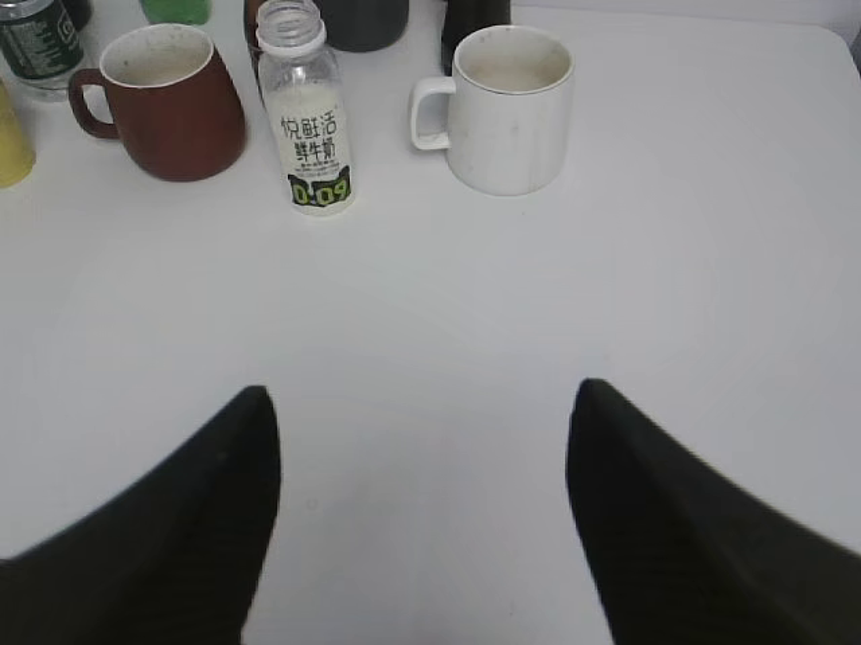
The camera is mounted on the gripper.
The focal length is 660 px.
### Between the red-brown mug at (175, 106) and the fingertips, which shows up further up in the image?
The red-brown mug at (175, 106) is further up in the image.

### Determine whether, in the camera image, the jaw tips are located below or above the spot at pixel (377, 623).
The jaw tips appear above the spot at pixel (377, 623) in the camera image.

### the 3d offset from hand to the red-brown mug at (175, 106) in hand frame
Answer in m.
0.159 metres to the left, 0.007 metres up and 0.357 metres forward in the gripper frame.

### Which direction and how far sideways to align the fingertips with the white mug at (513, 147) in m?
It's 0.065 metres to the right.

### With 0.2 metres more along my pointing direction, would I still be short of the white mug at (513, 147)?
Yes

